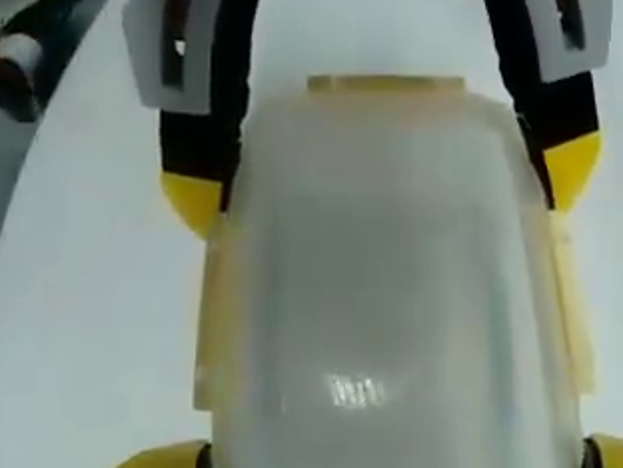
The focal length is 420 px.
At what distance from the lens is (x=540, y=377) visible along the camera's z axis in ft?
0.459

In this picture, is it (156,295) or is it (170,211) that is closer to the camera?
(156,295)

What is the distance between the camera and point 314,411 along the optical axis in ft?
0.487

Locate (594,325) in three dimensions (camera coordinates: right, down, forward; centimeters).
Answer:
(14.0, 4.6, 17.5)

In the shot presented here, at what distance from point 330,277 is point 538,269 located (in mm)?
87

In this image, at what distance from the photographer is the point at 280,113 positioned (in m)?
0.193

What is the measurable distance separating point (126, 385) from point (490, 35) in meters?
0.328

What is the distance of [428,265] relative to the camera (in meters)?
0.167

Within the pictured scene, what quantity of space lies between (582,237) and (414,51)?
0.166 meters

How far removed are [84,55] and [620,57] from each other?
0.454 meters

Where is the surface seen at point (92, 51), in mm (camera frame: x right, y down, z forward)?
(-196, -154, 308)

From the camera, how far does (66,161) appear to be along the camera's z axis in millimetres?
254

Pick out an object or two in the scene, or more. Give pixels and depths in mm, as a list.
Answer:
- container (378, 353): 155 mm

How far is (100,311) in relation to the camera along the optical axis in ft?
0.674

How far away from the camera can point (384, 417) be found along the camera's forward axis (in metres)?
0.144

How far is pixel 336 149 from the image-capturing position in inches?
7.40

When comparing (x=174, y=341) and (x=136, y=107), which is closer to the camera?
(x=174, y=341)

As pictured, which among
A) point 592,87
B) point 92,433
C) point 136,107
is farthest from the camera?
point 136,107
